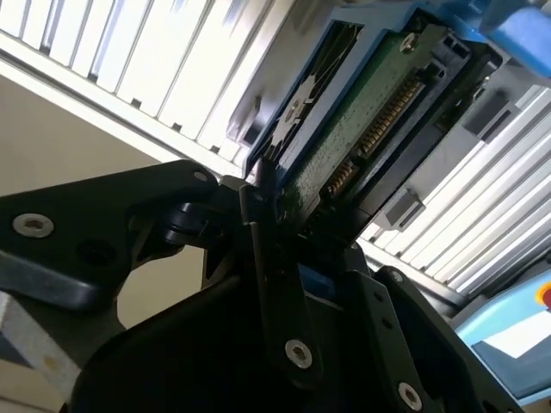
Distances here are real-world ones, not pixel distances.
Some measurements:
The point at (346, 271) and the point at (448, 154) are 10.2 inches apart.
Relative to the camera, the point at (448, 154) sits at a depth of 12.5 inches.
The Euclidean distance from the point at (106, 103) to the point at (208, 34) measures 4.5 inches.
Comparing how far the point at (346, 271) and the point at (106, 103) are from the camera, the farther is the point at (106, 103).
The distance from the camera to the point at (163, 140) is 12.9 inches.
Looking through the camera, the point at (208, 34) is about 11.0 inches away.
